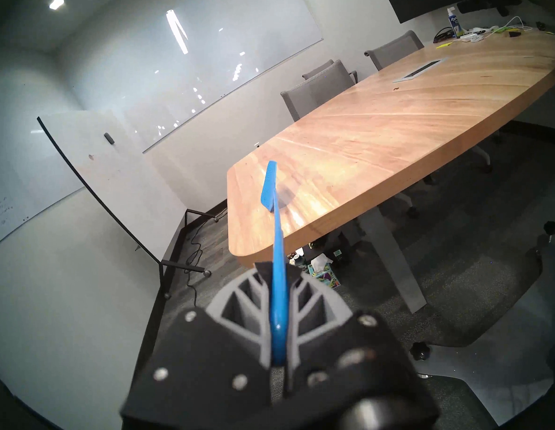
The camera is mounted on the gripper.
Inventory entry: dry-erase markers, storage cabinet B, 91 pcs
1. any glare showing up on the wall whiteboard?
Yes, there are bright light reflections on the whiteboard.
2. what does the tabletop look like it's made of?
It looks like light-coloured wood.
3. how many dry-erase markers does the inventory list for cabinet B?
The inventory lists 91 pcs.
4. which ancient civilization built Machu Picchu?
The Inca
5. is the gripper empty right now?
No, it's holding a blue object.
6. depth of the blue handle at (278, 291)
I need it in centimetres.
10.8 centimeters
